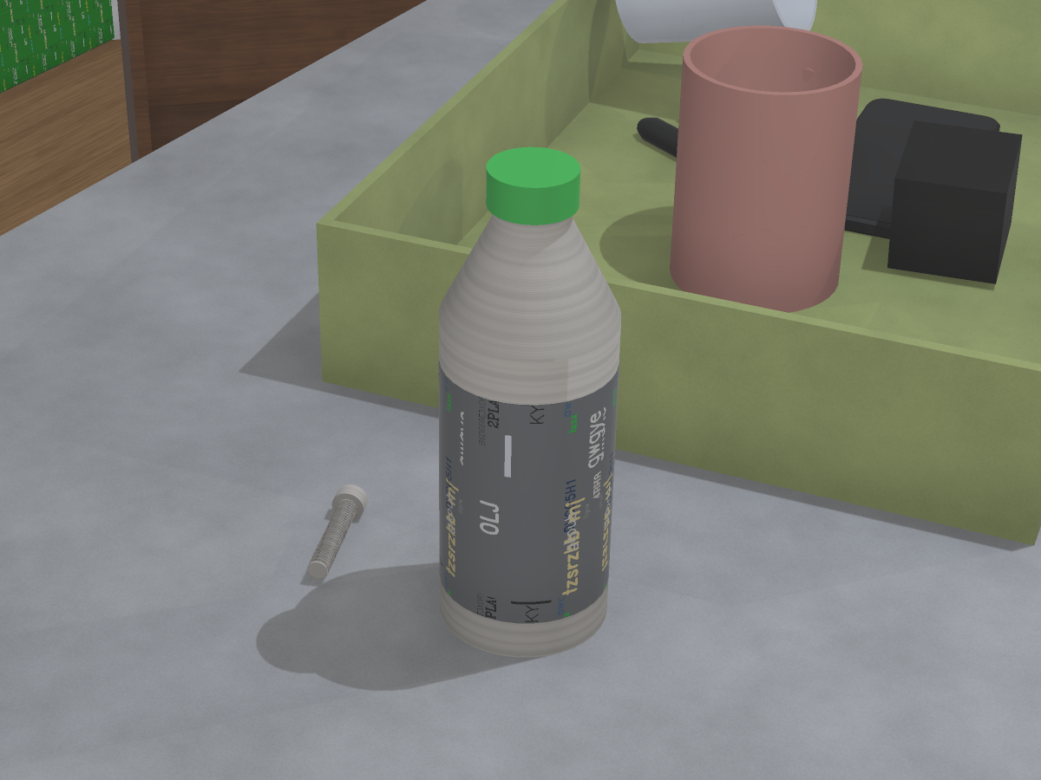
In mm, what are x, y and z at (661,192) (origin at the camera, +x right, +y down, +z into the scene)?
(70, -98, 1036)

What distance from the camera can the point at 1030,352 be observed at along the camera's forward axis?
90.9cm

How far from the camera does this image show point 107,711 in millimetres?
700

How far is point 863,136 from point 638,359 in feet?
1.032

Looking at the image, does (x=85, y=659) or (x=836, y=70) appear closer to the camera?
(x=85, y=659)

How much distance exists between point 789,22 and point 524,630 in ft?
1.539

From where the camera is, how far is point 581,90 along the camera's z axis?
111.2 cm

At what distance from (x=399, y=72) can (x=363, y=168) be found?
4.93 inches

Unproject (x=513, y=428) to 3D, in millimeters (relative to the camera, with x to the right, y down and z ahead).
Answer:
(-2, 13, 679)

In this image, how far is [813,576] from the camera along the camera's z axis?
0.771 m

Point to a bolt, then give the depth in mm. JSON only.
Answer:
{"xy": [337, 528], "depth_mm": 776}

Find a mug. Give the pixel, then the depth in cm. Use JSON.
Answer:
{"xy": [763, 165], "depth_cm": 89.5}

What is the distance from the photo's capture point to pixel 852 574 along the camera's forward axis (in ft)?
2.537

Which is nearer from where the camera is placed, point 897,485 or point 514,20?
point 897,485

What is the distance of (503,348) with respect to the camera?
666 mm

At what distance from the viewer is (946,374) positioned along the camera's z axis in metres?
0.769

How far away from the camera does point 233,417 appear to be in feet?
2.814

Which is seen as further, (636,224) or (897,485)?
(636,224)

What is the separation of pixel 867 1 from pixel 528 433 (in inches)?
21.05
